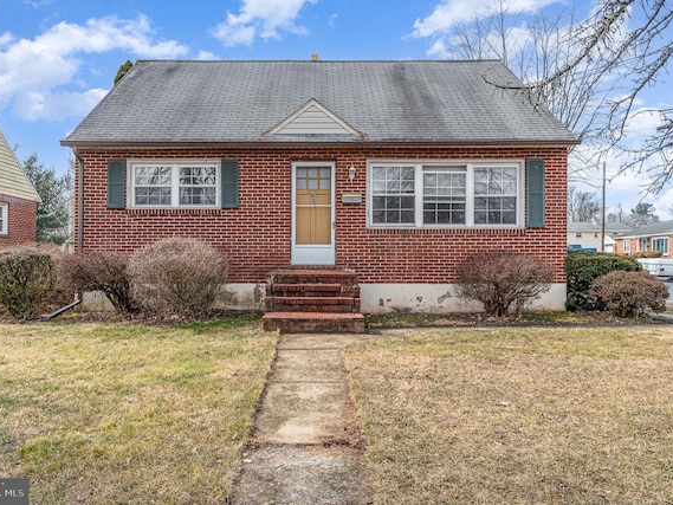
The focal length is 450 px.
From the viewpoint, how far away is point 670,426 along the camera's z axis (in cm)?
336

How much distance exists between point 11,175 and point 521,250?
54.9ft

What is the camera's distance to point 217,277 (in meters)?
7.67

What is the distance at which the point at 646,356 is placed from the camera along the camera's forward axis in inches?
216

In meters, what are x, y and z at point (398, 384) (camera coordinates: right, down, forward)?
(0.57, 1.24, 4.23)

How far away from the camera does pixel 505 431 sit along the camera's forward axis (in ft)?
10.6

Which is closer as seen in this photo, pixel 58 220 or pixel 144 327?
pixel 144 327

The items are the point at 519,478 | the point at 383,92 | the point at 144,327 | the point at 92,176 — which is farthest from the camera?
the point at 383,92

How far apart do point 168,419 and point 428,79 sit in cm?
1033

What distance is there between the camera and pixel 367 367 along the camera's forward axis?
483 cm

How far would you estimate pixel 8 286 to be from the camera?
25.2ft

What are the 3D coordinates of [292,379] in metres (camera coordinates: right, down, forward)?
(-0.44, 1.27, 4.53)

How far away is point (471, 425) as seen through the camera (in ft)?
10.9

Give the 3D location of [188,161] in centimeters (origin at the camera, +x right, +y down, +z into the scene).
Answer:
(-296, -182, 895)

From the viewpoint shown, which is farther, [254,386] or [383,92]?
[383,92]

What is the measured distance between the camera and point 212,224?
897 cm

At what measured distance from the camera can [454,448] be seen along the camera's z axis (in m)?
2.92

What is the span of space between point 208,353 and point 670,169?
16.9 feet

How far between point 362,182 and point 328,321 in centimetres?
326

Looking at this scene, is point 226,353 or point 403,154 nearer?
point 226,353

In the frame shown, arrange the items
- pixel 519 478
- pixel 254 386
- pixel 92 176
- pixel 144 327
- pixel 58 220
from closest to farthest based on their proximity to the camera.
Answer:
1. pixel 519 478
2. pixel 254 386
3. pixel 144 327
4. pixel 92 176
5. pixel 58 220

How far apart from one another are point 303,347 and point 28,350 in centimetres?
341

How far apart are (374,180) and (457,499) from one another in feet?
23.9
